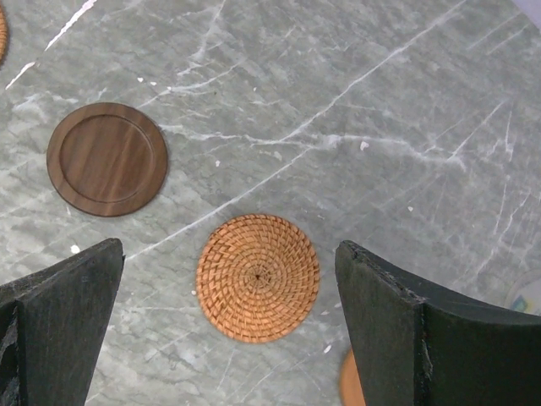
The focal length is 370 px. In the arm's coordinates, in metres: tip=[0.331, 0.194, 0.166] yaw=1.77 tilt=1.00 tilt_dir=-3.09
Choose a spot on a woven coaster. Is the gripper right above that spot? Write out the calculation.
Woven coaster: pixel (259, 271)
Spot straight below the gripper: (195, 245)
Offset right in the image ≈ 0.054 m
Offset up in the image ≈ -0.022 m
Image right, in the arm's axes = (cos(yaw), sin(yaw)) = (cos(1.77), sin(1.77)) = (-0.198, 0.980)
Image up, in the arm's axes = (-sin(yaw), cos(yaw)) = (-0.980, -0.198)
Move = offset right * image right + offset up * image up = 0.054 * (-0.198, 0.980) + (-0.022) * (-0.980, -0.198) = (0.011, 0.057) m
Target = tip + move = (0.331, 0.194) + (0.011, 0.057) = (0.342, 0.251) m
Distance to move = sqrt(0.011^2 + 0.057^2) = 0.058 m
Lined up (within 0.02 m)? 0.058 >= 0.02, so no
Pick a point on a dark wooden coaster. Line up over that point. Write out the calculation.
Dark wooden coaster: pixel (107, 154)
Spot straight below the gripper: (195, 245)
Offset right in the image ≈ -0.069 m
Offset up in the image ≈ 0.070 m
Image right, in the arm's axes = (cos(yaw), sin(yaw)) = (cos(1.77), sin(1.77)) = (-0.198, 0.980)
Image up, in the arm's axes = (-sin(yaw), cos(yaw)) = (-0.980, -0.198)
Move = offset right * image right + offset up * image up = -0.069 * (-0.198, 0.980) + 0.070 * (-0.980, -0.198) = (-0.055, -0.081) m
Target = tip + move = (0.331, 0.194) + (-0.055, -0.081) = (0.276, 0.113) m
Distance to move = sqrt((-0.055)^2 + (-0.081)^2) = 0.098 m
Lined up before the move (within 0.02 m)? 0.098 >= 0.02, so no
